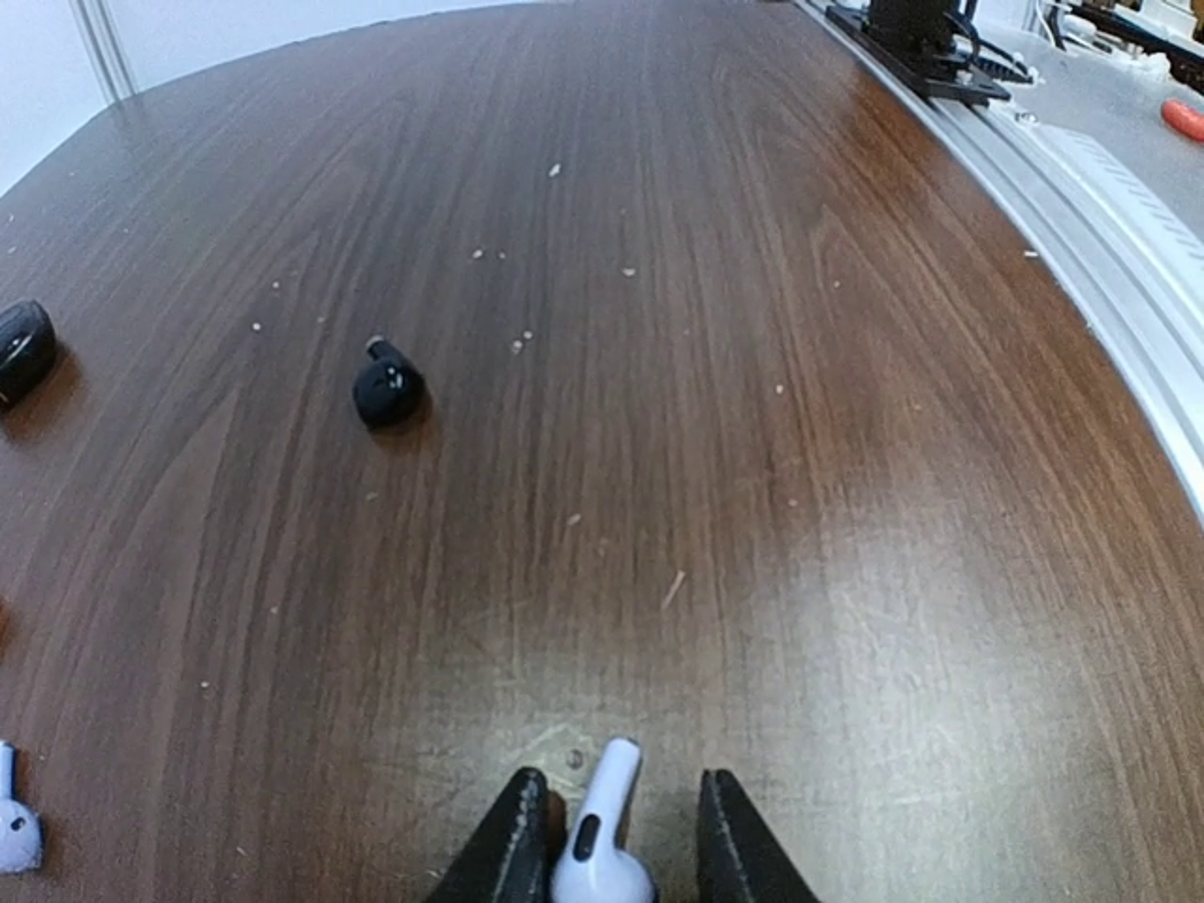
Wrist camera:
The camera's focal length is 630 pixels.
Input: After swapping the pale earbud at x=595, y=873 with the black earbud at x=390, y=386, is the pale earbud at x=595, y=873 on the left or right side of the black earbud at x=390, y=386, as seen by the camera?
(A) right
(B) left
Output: B
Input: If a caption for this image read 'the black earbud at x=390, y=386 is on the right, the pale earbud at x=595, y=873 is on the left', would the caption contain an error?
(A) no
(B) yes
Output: B
